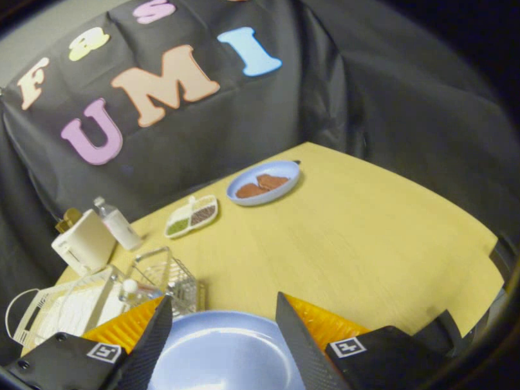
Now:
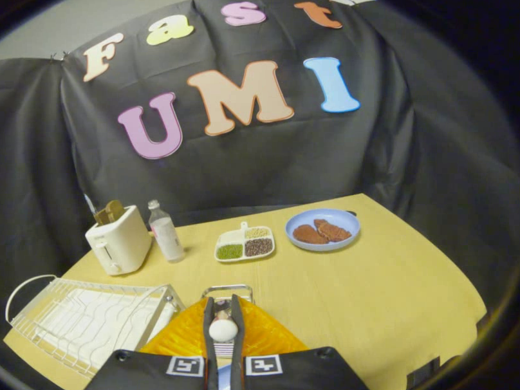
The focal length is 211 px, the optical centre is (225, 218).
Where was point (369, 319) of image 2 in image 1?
[325, 263]
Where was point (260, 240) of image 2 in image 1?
[204, 208]
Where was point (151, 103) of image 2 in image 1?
[86, 113]
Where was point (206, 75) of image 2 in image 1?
[127, 74]
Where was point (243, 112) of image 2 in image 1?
[170, 98]
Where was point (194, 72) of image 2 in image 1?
[116, 74]
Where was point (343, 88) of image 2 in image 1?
[262, 51]
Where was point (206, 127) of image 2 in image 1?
[139, 120]
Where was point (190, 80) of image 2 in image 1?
[113, 83]
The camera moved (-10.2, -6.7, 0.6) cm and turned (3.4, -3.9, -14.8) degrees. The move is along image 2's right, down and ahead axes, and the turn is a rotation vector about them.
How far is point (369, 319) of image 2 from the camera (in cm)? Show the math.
In image 1: (325, 263)
Lens distortion: too large to triangulate
Depth ≈ 24.1 cm
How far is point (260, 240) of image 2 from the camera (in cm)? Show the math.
In image 1: (204, 208)
Lens distortion: small
Corrected for the turn = (204, 208) rotated by (-3.4, 3.9, 14.8) degrees = (220, 217)
Disparity in x = 220 − 260 = -40 px
Pixels from centre = 220 − 225 = -5 px
Depth = (focal length × move right − pixels from centre × move ahead) / disparity = (211 × (-10.2) − (-5) × 0.6) / (-40) = (-2152.2 − (-3)) / (-40) = -2149.2 / (-40) = 53.7 cm
